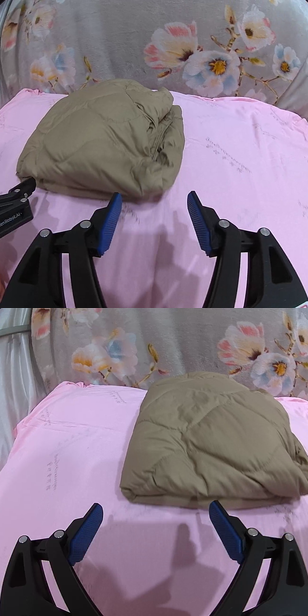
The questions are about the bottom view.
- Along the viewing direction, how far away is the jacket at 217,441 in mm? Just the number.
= 128
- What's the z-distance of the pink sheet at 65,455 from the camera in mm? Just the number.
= 248
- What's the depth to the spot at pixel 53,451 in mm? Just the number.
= 257
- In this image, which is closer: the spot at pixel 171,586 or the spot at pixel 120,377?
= spot at pixel 171,586
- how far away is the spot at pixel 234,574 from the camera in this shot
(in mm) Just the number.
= 89
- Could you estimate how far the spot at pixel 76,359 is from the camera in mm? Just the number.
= 402
